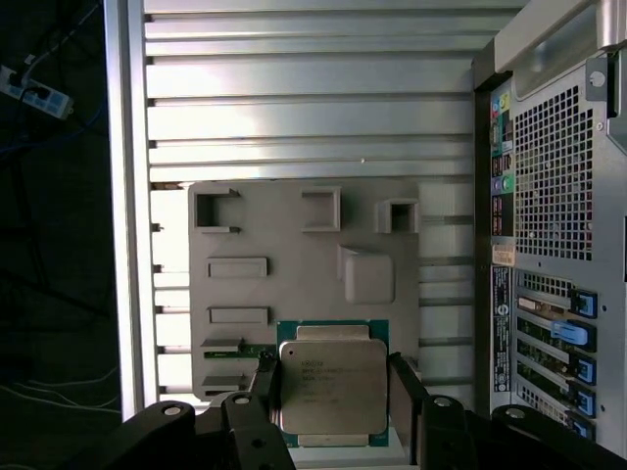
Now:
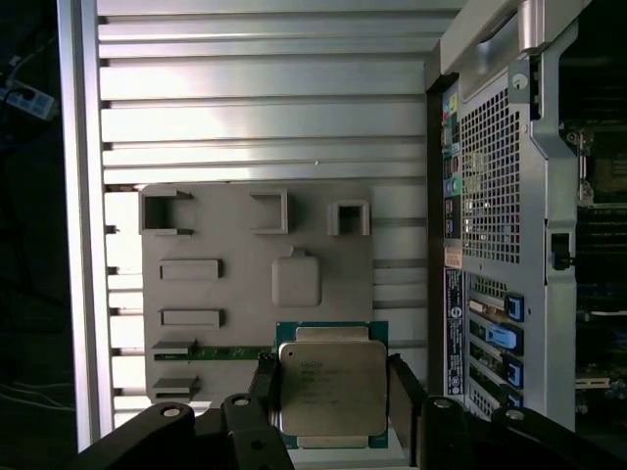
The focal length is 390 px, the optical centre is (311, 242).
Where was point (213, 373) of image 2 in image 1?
hidden
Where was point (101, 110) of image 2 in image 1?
[147, 108]
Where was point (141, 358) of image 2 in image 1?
[187, 356]
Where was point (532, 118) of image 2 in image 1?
[609, 116]
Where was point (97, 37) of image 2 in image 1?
[144, 35]
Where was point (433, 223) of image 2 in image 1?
[481, 221]
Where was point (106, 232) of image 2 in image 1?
[152, 230]
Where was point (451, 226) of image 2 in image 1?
[500, 224]
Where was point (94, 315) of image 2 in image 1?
[140, 313]
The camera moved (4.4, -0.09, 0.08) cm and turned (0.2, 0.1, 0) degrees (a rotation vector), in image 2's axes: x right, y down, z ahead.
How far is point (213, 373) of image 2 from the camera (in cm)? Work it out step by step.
Same point in image 1: hidden, so can't triangulate
Estimated depth ~ 37.0 cm
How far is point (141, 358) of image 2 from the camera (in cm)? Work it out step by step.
Same point in image 1: (187, 356)
Lens distortion: small
Corrected for the turn = (187, 356) rotated by (-0.2, -0.1, 0) degrees = (186, 358)
Disparity in x = 186 - 141 = 45 px
Pixels from centre = 186 - 311 = -125 px
Depth = (focal length * move right - pixels from centre * move ahead) / disparity = (390 * 4.4 - (-125) * 0.08) / 45 = (1716 - (-10)) / 45 = 1726 / 45 = 38.4 cm
